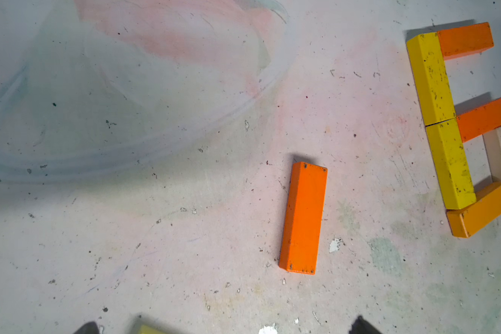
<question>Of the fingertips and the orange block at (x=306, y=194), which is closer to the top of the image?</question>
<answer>The orange block at (x=306, y=194)</answer>
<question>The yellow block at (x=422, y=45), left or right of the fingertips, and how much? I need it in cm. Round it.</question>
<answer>21 cm to the right</answer>
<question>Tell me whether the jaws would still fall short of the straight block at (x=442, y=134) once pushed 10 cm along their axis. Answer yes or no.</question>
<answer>Yes</answer>
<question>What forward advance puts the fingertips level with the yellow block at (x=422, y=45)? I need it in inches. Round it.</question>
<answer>9 in</answer>
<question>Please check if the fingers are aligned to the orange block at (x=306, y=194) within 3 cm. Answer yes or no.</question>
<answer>No</answer>
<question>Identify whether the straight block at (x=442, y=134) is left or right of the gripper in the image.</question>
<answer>Right</answer>
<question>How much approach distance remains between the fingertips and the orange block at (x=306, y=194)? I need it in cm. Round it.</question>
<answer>13 cm</answer>
